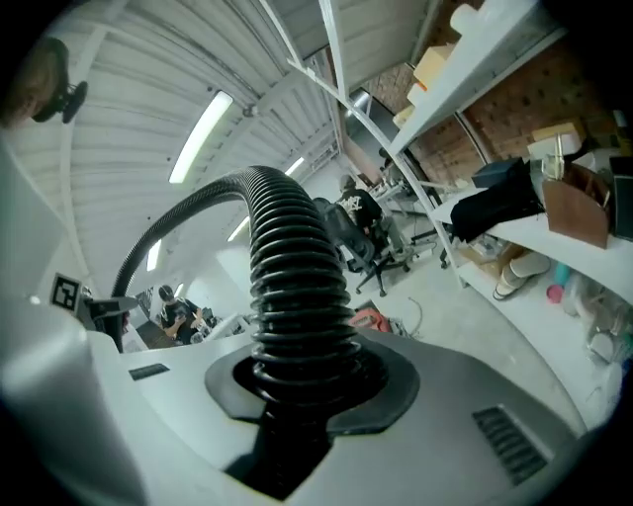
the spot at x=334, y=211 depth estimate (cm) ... 134
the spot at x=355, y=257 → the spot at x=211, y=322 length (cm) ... 588
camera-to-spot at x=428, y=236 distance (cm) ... 167
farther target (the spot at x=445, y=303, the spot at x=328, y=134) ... spot at x=328, y=134
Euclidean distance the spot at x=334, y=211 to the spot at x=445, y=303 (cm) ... 116
